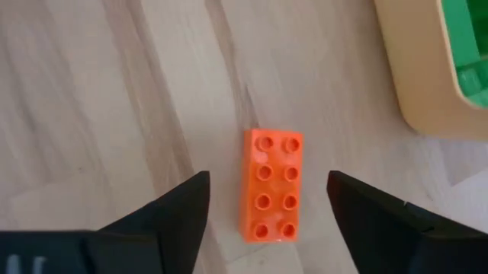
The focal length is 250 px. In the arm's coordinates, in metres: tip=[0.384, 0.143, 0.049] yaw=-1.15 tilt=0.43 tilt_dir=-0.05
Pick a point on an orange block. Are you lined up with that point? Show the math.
Orange block: at (271, 164)
Where the gripper would land: (254, 173)
Gap right in the picture ≈ 0.011 m
Gap up in the picture ≈ 0.005 m
Picture right, in the arm's axes = (cos(yaw), sin(yaw)) = (cos(-1.15), sin(-1.15)) = (0.408, -0.913)
Picture up, in the arm's axes = (-sin(yaw), cos(yaw)) = (0.913, 0.408)
Move = gap right × picture right + gap up × picture up = 0.011 × (0.408, -0.913) + 0.005 × (0.913, 0.408) = (0.009, -0.008) m
Target = tip + move = (0.384, 0.143) + (0.009, -0.008) = (0.393, 0.135) m
Distance to move = √(0.009² + (-0.008)²) = 0.012 m
Lined up (within 0.02 m)? 0.012 < 0.02, so yes
